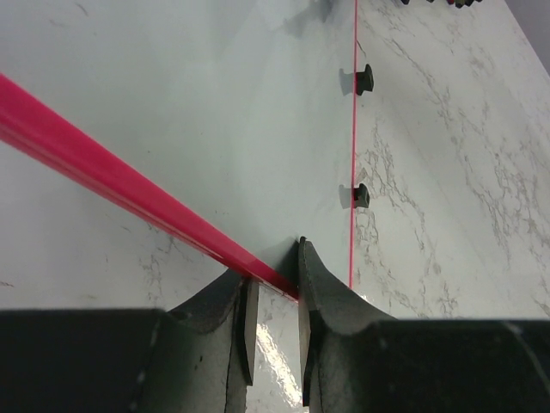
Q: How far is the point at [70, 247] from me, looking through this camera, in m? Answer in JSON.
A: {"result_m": 0.220}
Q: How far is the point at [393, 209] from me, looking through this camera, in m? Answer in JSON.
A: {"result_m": 0.368}
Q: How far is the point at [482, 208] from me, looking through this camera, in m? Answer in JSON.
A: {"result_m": 0.446}
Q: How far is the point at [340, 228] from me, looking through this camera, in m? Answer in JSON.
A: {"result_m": 0.308}
